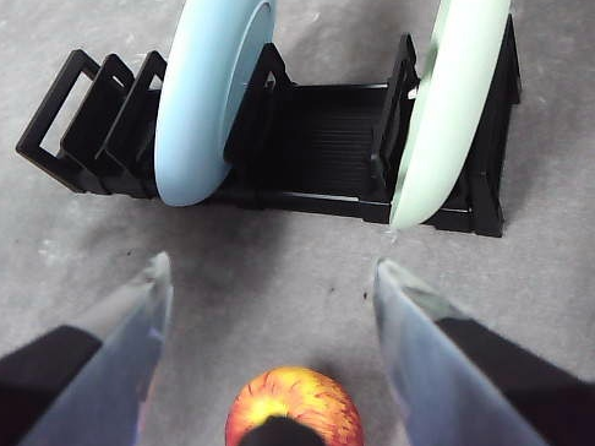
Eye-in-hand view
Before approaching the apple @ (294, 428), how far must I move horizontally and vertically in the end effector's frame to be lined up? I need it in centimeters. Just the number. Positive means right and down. (1.1, 14.0)
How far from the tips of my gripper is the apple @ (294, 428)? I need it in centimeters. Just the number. 16.4
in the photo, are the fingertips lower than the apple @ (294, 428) no
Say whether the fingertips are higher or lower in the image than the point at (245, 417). higher
